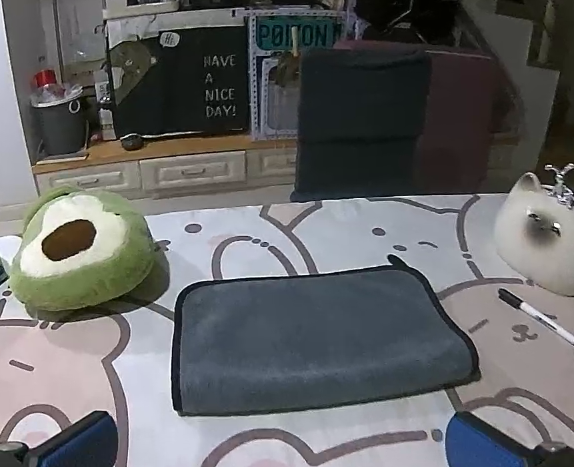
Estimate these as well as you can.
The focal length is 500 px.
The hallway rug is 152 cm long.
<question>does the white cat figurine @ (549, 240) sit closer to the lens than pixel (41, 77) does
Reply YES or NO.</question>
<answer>YES</answer>
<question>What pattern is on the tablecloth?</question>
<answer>It has cartoon animal faces in white and pinkish beige with brown outlines.</answer>
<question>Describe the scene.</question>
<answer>A grey cloth with a dark edge lies on a table covered in a cartoon print, with an avocado plush on the left and a white cat-like object and a pen on the right. Behind the table are a dark draped chair and a wooden counter with drawers and a black sign. Blue-tipped gripper parts show at the bottom corners.</answer>
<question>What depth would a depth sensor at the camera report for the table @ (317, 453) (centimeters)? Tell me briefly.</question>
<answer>39.6 cm.</answer>
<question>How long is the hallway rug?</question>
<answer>152 cm</answer>
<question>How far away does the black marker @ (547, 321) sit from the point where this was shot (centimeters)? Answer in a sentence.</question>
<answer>I'd say 53.6 cm.</answer>
